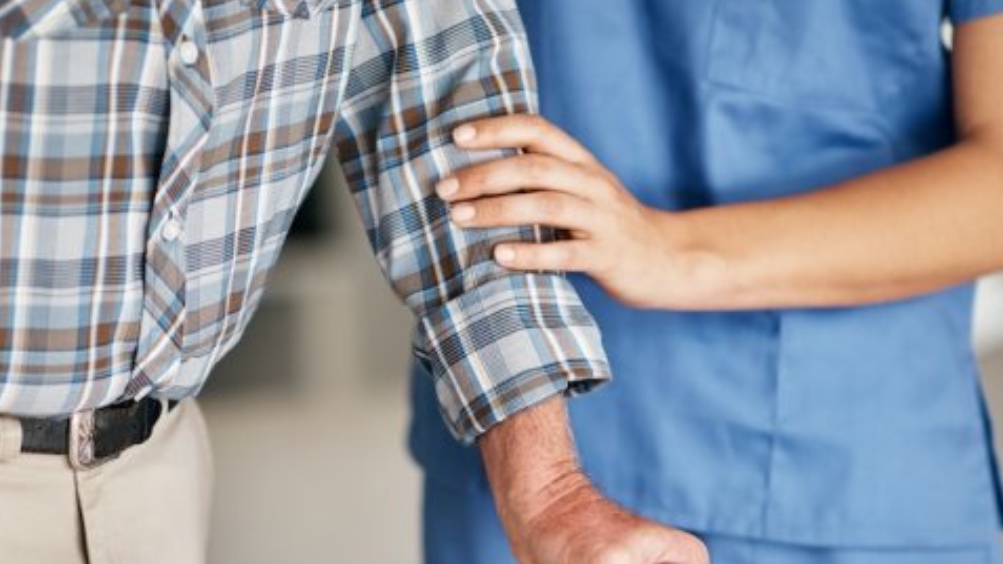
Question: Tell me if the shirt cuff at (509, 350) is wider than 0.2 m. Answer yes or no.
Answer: No

